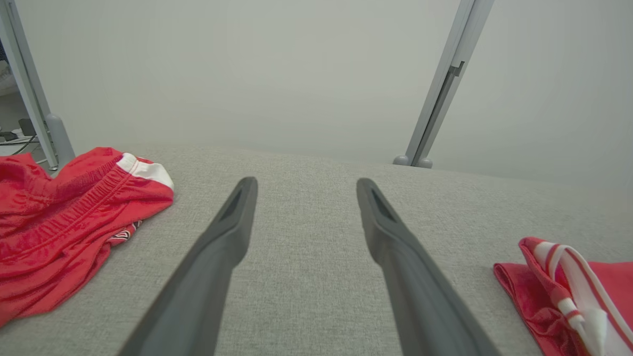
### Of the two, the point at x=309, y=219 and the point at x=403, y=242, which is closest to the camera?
That would be the point at x=403, y=242.

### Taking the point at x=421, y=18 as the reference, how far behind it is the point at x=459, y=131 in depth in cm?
Something like 14.7 cm.

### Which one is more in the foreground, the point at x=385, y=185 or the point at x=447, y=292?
The point at x=447, y=292 sits closer.

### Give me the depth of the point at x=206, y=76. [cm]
Around 61.1 cm.

